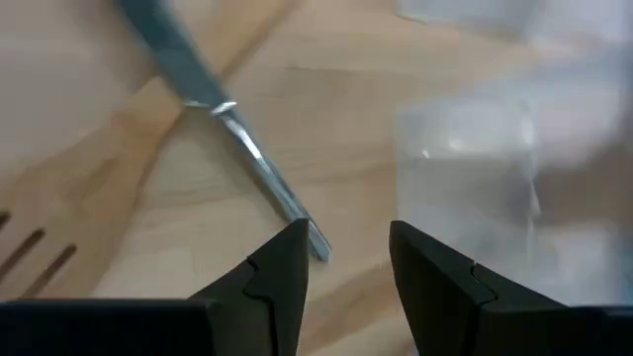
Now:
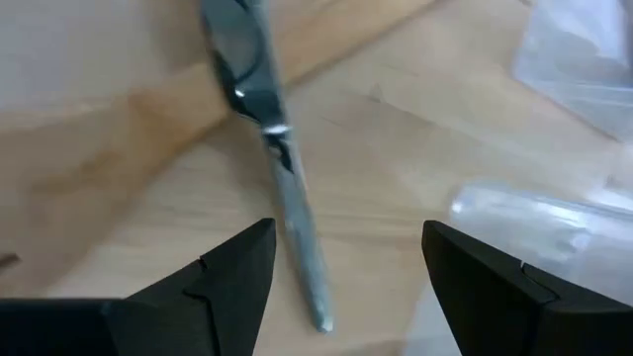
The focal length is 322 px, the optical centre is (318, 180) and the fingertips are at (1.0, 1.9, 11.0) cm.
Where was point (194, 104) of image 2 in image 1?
[159, 108]
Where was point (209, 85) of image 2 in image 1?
[164, 91]
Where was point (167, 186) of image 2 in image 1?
[159, 175]
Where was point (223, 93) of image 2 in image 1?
[176, 94]
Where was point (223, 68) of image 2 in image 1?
[172, 76]
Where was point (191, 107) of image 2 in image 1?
[157, 111]
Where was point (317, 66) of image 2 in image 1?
[239, 54]
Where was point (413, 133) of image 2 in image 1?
[337, 84]
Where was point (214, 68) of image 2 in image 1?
[165, 77]
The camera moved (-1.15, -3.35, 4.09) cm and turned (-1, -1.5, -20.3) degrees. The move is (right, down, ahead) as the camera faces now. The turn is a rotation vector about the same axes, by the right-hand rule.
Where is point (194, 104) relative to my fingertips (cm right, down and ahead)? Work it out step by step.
In image 1: (159, 108)
Lens distortion: small
Without the rotation = (159, 108) rotated by (1, 1.5, 20.3) degrees = (204, 54)
Parallax in y = 54 - 104 = -50 px
Pixels from centre = 54 - 180 = -126 px
Depth = (focal length * move down - pixels from centre * move ahead) / parallax = (322 * (-3.35) - (-126) * 4.09) / (-50) = (-1078.7 - (-515.34)) / (-50) = -563.36 / (-50) = 11.3 cm
Right of the camera = (x - centre x) * depth / focal length = (194 - 318) * 11.3 / 322 = -4.4 cm
Down from the camera = (y - centre y) * depth / focal length = (104 - 180) * 11.3 / 322 = -2.7 cm
Offset = (right, down, depth) - fingertips = (-4.4, -2.7, 11.3) - (1.0, 1.9, 11.0) = (-5.4, -4.6, 0.3) cm
Is that point where the fingertips would close? no
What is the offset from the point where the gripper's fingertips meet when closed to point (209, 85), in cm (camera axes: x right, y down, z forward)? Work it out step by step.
In image 1: (164, 91)
Lens distortion: small
Without the rotation = (164, 91) rotated by (1, 1.5, 20.3) degrees = (214, 40)
Parallax in y = 40 - 85 = -45 px
Pixels from centre = 40 - 180 = -140 px
Depth = (focal length * move down - pixels from centre * move ahead) / parallax = (322 * (-3.35) - (-140) * 4.09) / (-45) = (-1078.7 - (-572.6)) / (-45) = -506.1 / (-45) = 11.2 cm
Right of the camera = (x - centre x) * depth / focal length = (209 - 318) * 11.2 / 322 = -3.8 cm
Down from the camera = (y - centre y) * depth / focal length = (85 - 180) * 11.2 / 322 = -3.3 cm
Offset = (right, down, depth) - fingertips = (-3.8, -3.3, 11.2) - (1.0, 1.9, 11.0) = (-4.8, -5.2, 0.2) cm
Is that point where the fingertips would close? no
